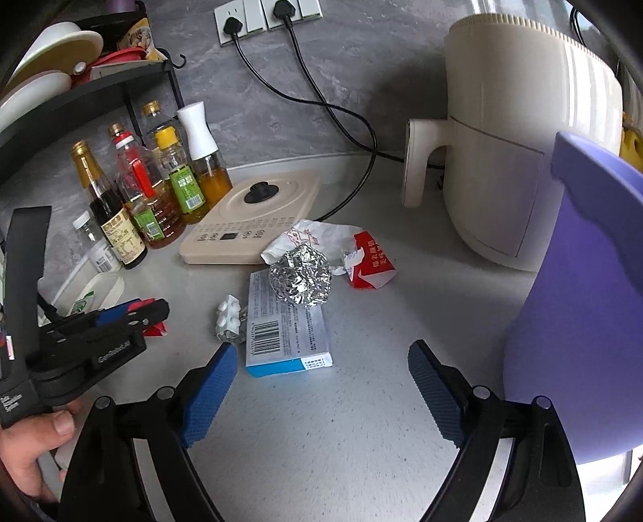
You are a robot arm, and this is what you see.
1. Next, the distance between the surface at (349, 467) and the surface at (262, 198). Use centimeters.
34.3 cm
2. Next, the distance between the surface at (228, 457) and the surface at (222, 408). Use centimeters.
4.2 cm
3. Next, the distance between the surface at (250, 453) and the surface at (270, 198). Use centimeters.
31.9 cm
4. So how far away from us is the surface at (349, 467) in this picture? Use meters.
0.124 m
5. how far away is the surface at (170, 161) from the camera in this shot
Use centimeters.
32.5 cm
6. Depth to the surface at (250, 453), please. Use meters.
0.137 m
